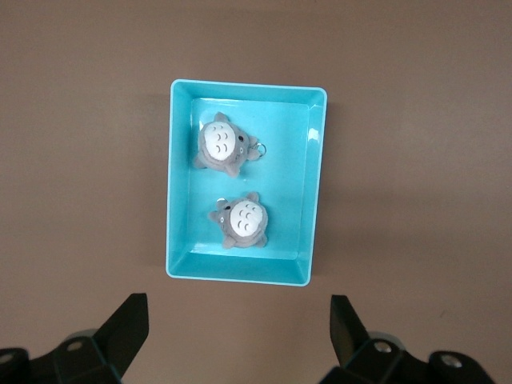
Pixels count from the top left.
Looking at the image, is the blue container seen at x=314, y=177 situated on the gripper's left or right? Right
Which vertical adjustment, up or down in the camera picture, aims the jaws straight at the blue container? Up
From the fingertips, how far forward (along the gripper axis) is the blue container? About 353 millimetres
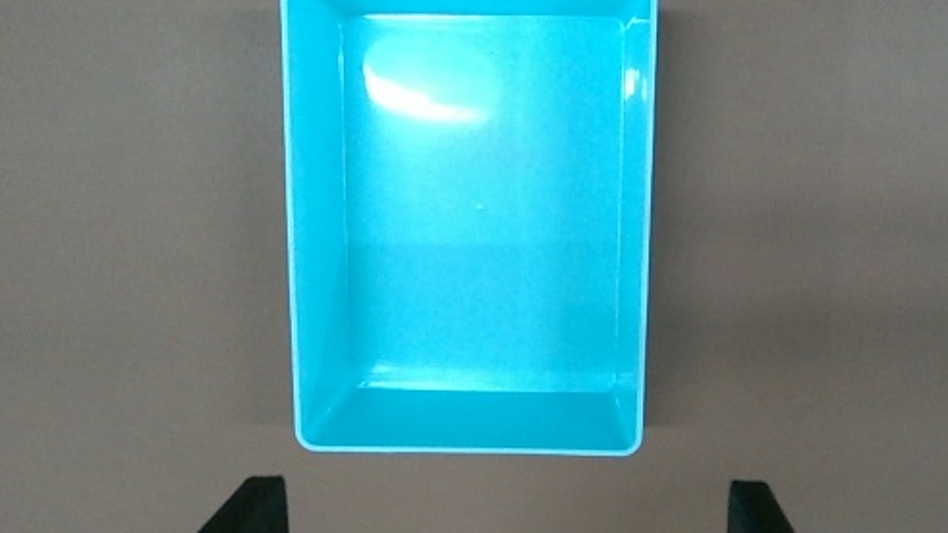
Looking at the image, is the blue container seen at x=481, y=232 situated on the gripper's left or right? Left
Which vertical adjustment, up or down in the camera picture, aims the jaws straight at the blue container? Up
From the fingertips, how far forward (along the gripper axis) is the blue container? About 438 millimetres
